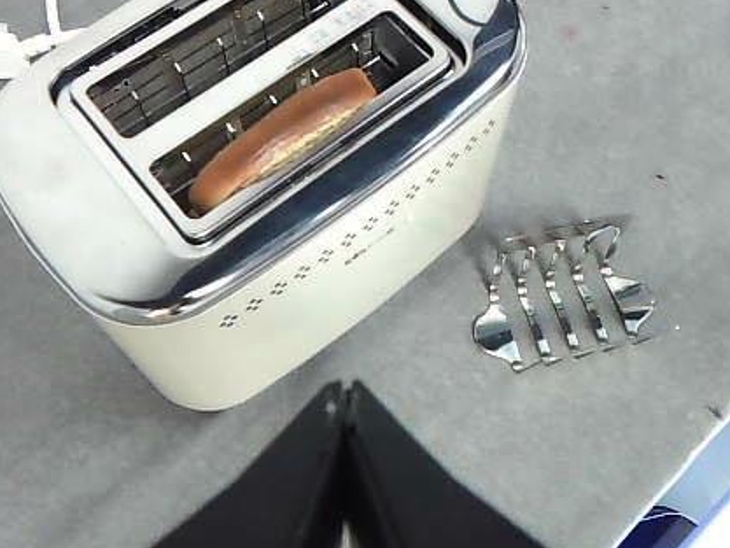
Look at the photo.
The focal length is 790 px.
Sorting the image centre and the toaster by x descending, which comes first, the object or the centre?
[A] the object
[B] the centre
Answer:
B
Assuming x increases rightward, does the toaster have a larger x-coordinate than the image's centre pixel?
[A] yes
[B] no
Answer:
B
